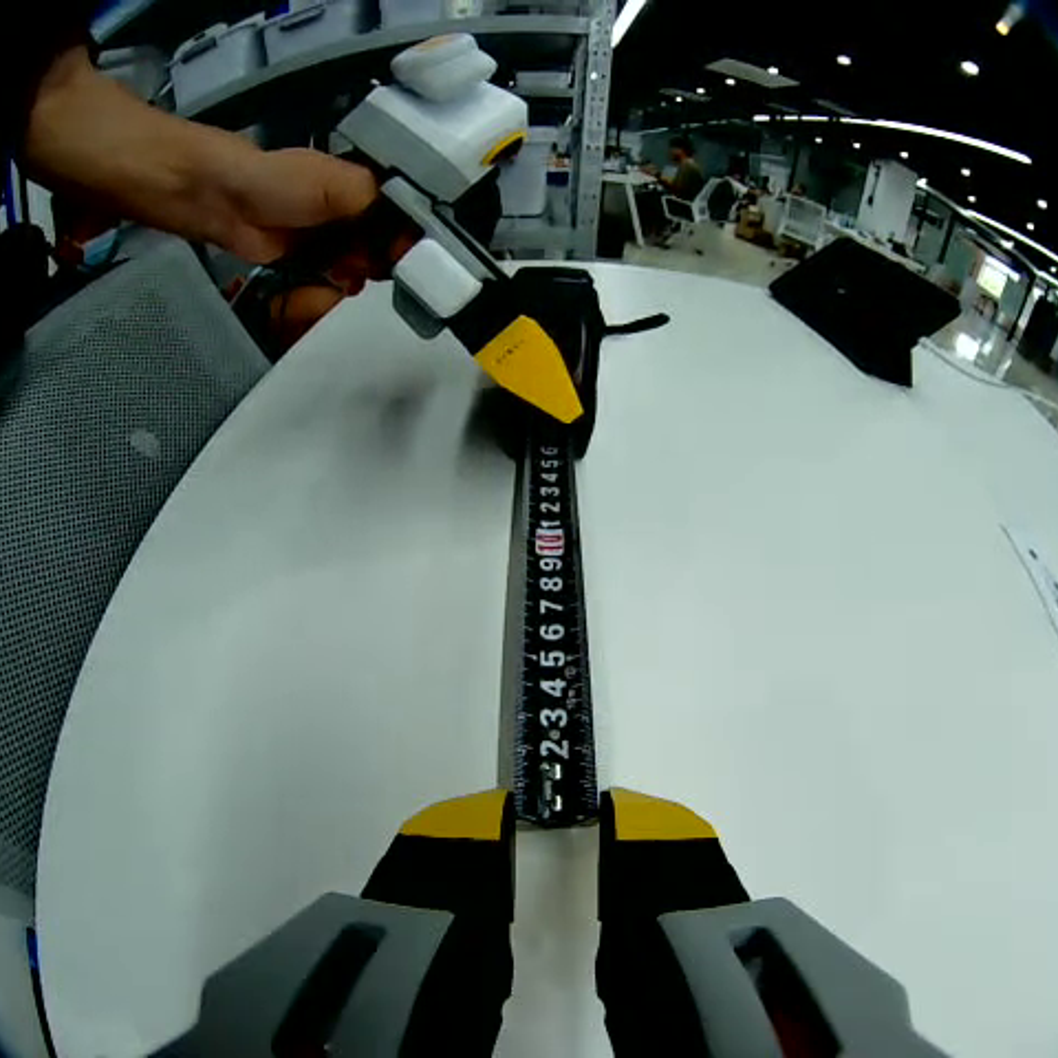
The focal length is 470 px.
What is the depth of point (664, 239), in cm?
353.7
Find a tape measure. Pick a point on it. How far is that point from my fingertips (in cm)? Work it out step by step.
Where the fingertips would meet: at (573, 776), depth ≈ 12.5 cm
Tape measure: at (556, 754), depth ≈ 11.9 cm
Forward = object depth - fingertip depth = 11.9 - 12.5 = -0.6 cm
Right of the fingertips ≈ -0.5 cm
Down from the fingertips ≈ -1.0 cm
Distance = √(forward² + right² + down²) = √((-0.6)² + (-0.5)² + (-1.0)²) = 1.3 cm
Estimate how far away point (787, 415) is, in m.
0.287
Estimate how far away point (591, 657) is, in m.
0.165
